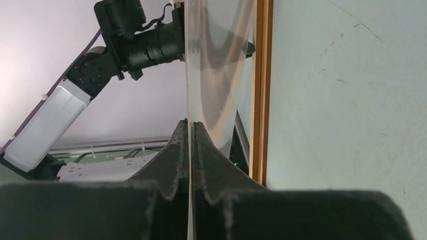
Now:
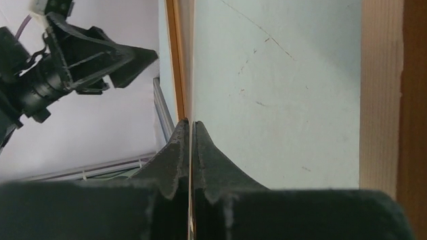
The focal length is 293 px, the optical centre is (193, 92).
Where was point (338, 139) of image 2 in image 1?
[419, 107]
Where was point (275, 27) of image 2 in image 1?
[366, 14]
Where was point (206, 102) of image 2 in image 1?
[279, 82]
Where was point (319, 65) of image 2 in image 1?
[408, 46]
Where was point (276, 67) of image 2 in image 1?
[363, 48]
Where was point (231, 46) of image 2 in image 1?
[315, 31]
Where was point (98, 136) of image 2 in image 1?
[159, 112]
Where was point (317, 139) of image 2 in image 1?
[399, 108]
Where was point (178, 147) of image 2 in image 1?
on the gripper
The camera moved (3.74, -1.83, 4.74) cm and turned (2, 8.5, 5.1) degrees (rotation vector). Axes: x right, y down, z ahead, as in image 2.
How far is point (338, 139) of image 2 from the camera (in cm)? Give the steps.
In image 1: (419, 107)
Lens distortion: small
Without the rotation = (419, 107) rotated by (-2, -8.5, -5.1) degrees = (357, 99)
Disparity in y = 99 - 139 = -40 px
Pixels from centre = 99 - 92 = 7 px
Depth = (focal length * move down - pixels from centre * move ahead) / disparity = (293 * (-1.83) - 7 * 4.74) / (-40) = (-536.19 - 33.18) / (-40) = -569.37 / (-40) = 14.2 cm
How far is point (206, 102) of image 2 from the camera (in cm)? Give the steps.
In image 1: (279, 82)
Lens distortion: small
Without the rotation = (279, 82) rotated by (-2, -8.5, -5.1) degrees = (233, 87)
Disparity in x = 233 - 206 = 27 px
Pixels from centre = 233 - 193 = 40 px
Depth = (focal length * move right - pixels from centre * move ahead) / disparity = (293 * 3.74 - 40 * 4.74) / 27 = (1095.82 - 189.6) / 27 = 906.22 / 27 = 33.6 cm
